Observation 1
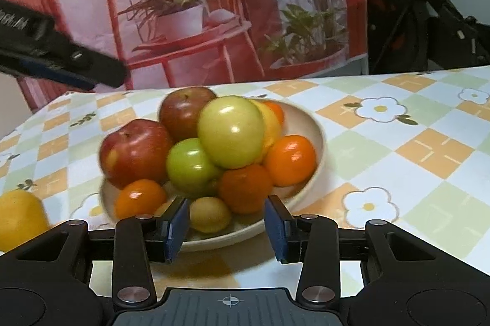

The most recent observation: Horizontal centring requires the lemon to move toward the right.
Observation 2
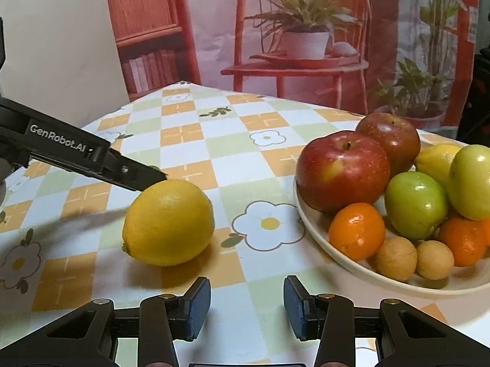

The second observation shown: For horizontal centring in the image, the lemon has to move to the right.
